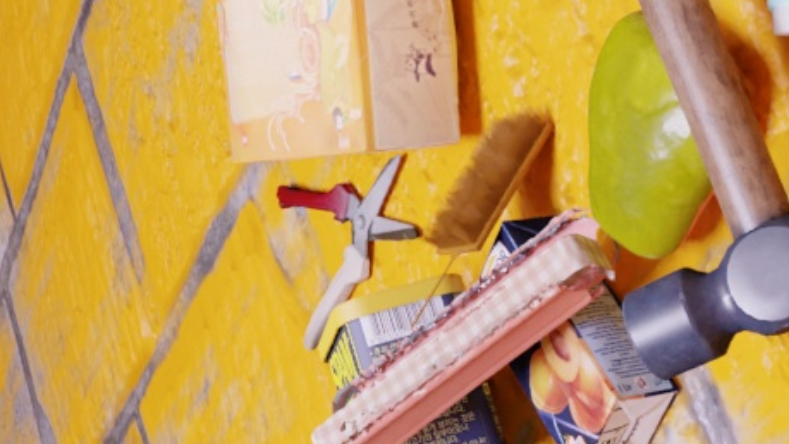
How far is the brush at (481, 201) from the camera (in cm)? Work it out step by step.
Opposite edges: (542, 112), (446, 272)
Actual span across the line of sight ≈ 9.9 cm
Span in the image = √((542 − 446)² + (272 − 112)²) = 187 px
Focal length ≈ 1580 px
Distance = focal length × actual span / span in the image = 1580 × 9.9 / 187 = 83.6 cm
